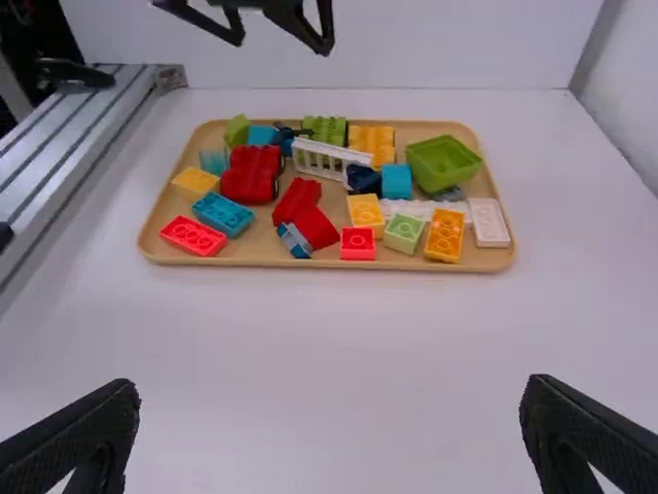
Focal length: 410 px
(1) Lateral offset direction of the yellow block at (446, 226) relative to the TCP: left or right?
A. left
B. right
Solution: B
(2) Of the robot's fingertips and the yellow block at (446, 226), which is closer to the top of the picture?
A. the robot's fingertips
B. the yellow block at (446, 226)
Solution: B
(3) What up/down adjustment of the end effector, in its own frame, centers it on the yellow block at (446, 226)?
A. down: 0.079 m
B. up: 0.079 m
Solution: A
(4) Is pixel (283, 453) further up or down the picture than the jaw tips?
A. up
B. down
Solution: B
